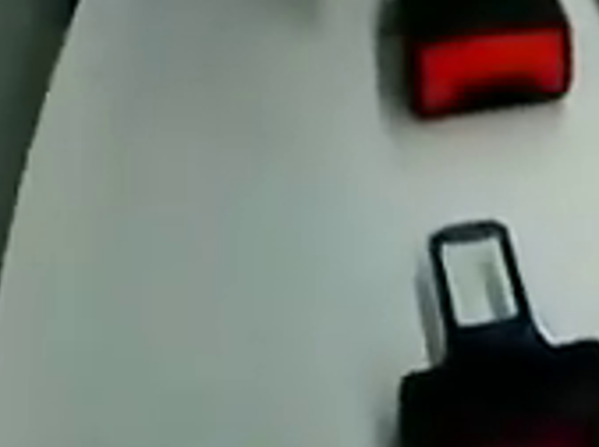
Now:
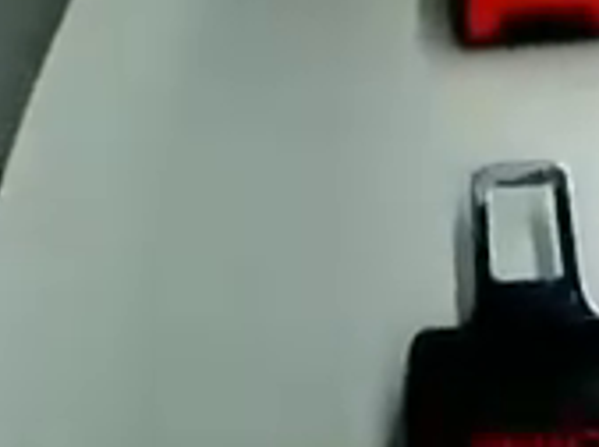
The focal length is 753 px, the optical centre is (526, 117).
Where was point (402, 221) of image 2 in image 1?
[374, 275]
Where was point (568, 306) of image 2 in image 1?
[527, 339]
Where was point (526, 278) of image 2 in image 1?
[485, 320]
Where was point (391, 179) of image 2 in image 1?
[361, 238]
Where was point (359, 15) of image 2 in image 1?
[318, 90]
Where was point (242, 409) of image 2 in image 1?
out of view
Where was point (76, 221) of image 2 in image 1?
[74, 293]
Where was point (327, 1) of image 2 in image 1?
[287, 78]
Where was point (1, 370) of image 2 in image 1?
[18, 433]
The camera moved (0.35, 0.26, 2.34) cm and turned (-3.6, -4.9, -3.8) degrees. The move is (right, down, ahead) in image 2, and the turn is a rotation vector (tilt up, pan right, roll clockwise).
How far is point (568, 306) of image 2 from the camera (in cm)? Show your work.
Match in image 1: (527, 339)
Lens distortion: small
Without the rotation = (527, 339) rotated by (3.6, 4.9, 3.8) degrees = (578, 291)
Disparity in y = 291 − 306 = -15 px
Pixels from centre = 291 − 117 = 174 px
Depth = (focal length × move down − pixels from centre × move ahead) / disparity = (753 × 0.26 − 174 × 2.34) / (-15) = (195.78 − 407.16) / (-15) = -211.38 / (-15) = 14.1 cm
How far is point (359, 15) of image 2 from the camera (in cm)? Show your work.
Match in image 1: (318, 90)
Lens distortion: too large to triangulate
Depth by eye ≈ 22.0 cm
